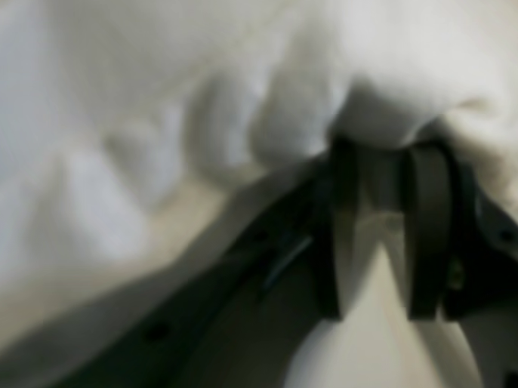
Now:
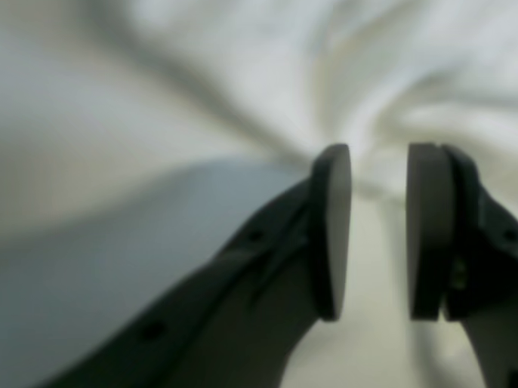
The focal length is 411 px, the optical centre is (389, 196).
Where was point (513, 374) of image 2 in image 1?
on the gripper
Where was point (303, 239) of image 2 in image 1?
on the gripper
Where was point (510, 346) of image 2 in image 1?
on the gripper
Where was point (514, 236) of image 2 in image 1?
on the gripper
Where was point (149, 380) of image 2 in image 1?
on the gripper
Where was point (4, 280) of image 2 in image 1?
out of view
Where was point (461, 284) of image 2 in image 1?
on the gripper
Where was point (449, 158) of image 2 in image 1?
on the gripper
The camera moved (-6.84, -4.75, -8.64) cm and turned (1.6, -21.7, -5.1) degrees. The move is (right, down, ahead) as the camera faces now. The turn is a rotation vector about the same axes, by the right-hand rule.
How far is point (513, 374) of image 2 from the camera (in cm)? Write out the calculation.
Same point in image 1: it moves with the camera, so can't triangulate
Depth by eye ≈ 7.9 cm
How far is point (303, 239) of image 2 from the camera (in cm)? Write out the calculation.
Same point in image 1: it moves with the camera, so can't triangulate
Depth by eye ≈ 8.6 cm
